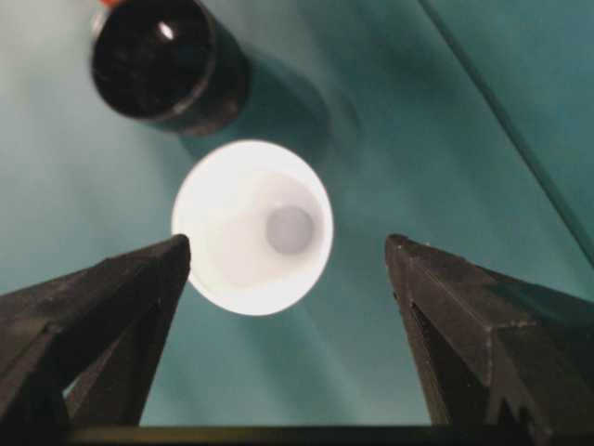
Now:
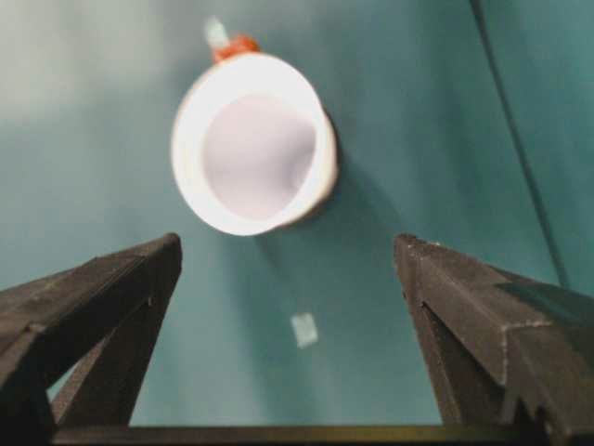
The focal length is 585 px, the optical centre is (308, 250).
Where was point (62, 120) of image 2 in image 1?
out of view
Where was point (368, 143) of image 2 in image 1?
[268, 25]
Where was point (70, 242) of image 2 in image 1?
[29, 208]
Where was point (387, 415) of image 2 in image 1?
[358, 285]
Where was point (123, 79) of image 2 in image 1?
[36, 44]
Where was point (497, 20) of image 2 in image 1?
out of view
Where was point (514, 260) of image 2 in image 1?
[443, 91]
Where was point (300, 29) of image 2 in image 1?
out of view
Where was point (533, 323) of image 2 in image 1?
on the gripper
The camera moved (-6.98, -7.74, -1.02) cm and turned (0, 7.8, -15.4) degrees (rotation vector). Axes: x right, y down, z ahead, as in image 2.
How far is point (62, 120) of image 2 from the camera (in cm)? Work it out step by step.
Same point in image 1: out of view, so can't triangulate
Depth ~ 36.8 cm
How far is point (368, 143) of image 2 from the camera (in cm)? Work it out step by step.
Same point in image 1: (268, 25)
Lens distortion: small
Corrected for the turn = (268, 25) rotated by (0, -7.8, 15.4) degrees = (250, 9)
Disparity in y = 9 - 143 = -134 px
Pixels from centre = 9 - 250 = -241 px
Depth = (focal length * move down - pixels from centre * move ahead) / disparity = (585 * (-7.74) - (-241) * (-1.02)) / (-134) = (-4527.9 - 245.82) / (-134) = -4773.72 / (-134) = 35.6 cm
